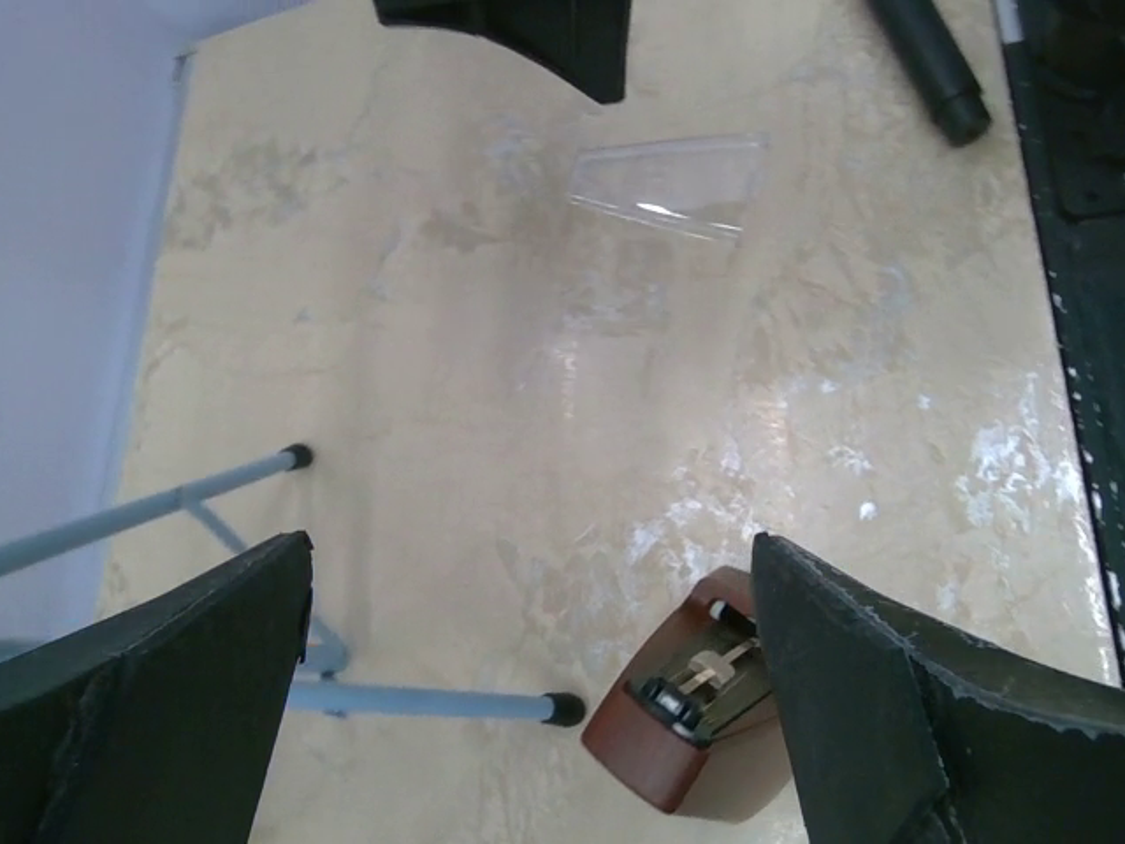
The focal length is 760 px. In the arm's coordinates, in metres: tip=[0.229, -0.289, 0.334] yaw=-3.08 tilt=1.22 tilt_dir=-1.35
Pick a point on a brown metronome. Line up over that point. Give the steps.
Brown metronome: pixel (684, 737)
Where the gripper would land: (768, 646)
Offset right in the image ≈ 0.000 m
Offset up in the image ≈ -0.039 m
Image right, in the arm's axes = (cos(yaw), sin(yaw)) = (cos(-3.08), sin(-3.08)) = (-0.998, -0.062)
Image up, in the arm's axes = (-sin(yaw), cos(yaw)) = (0.062, -0.998)
Move = offset right × image right + offset up × image up = 0.000 × (-0.998, -0.062) + (-0.039) × (0.062, -0.998) = (-0.002, 0.039) m
New position = tip + move = (0.229, -0.289) + (-0.002, 0.039) = (0.227, -0.250) m
Length of the move = √((-0.002)² + 0.039²) = 0.039 m
Already lined up (within 0.02 m)? 0.039 ≥ 0.02, so no
